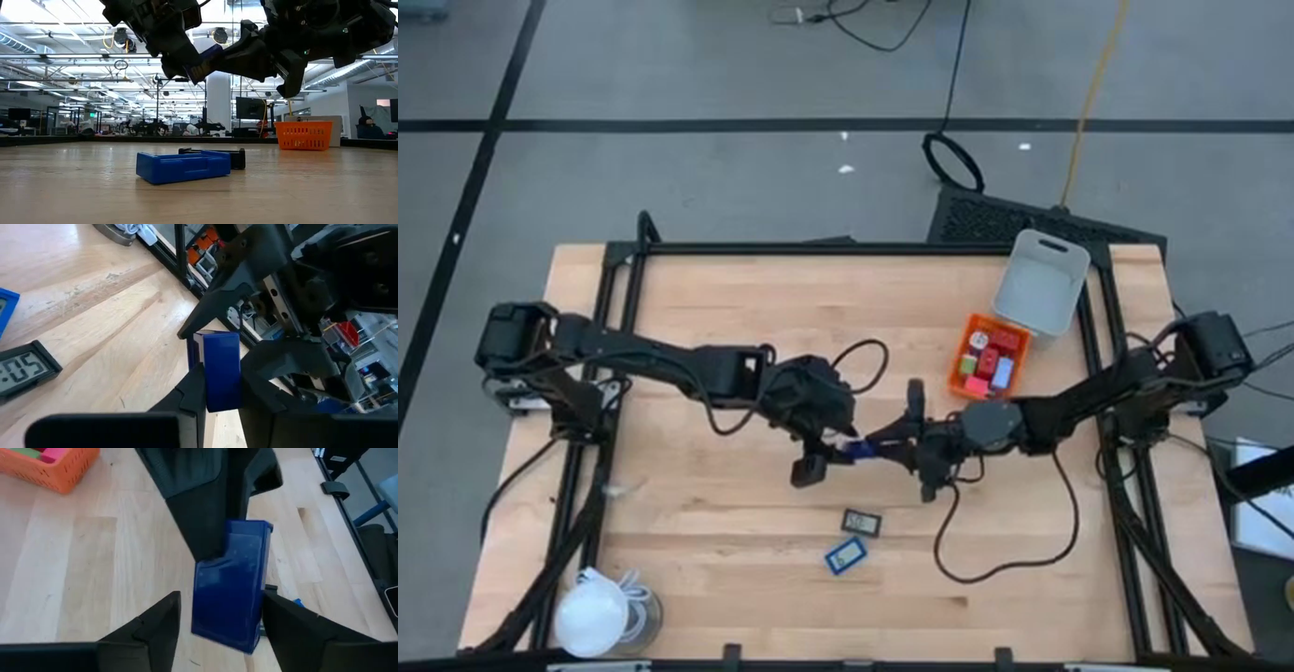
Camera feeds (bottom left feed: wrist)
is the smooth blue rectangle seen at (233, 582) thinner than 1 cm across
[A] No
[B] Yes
[A]
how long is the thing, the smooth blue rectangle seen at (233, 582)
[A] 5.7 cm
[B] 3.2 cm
[A]
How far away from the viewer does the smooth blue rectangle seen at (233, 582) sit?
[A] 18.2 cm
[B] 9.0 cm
[B]
